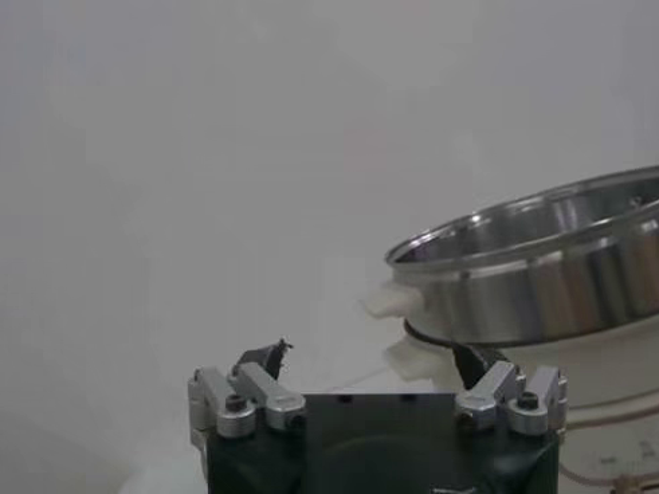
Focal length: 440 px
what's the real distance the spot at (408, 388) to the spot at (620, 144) about 590 millimeters
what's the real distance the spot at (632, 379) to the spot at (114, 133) about 660 millimeters
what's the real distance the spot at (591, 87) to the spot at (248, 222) about 643 millimeters
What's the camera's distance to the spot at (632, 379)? about 293 millimeters
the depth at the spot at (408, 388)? about 649 millimeters
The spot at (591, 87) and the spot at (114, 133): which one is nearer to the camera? the spot at (114, 133)
